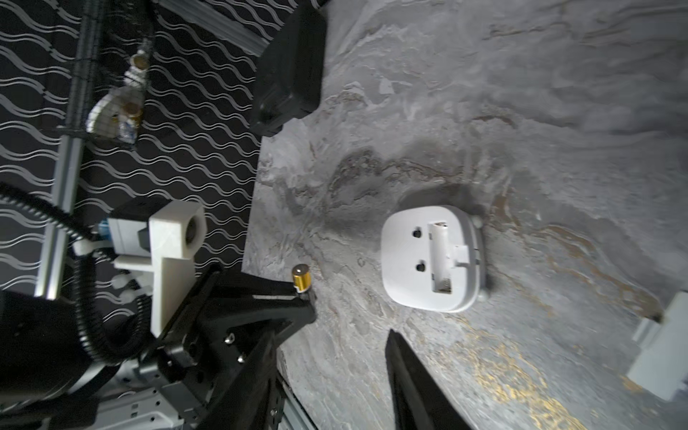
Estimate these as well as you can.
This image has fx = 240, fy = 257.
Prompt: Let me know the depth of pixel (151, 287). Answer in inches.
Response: 7.0 in.

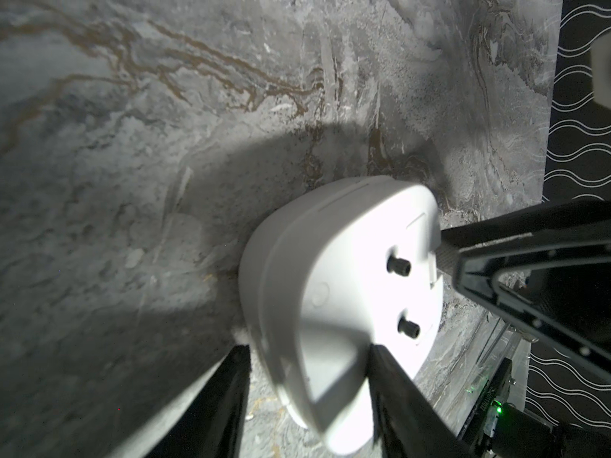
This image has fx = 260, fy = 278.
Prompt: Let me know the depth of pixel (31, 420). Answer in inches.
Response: 2.8 in.

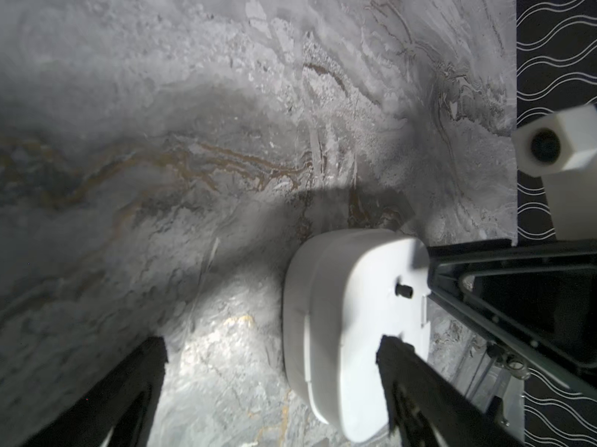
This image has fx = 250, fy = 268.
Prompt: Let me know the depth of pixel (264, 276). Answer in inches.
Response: 5.0 in.

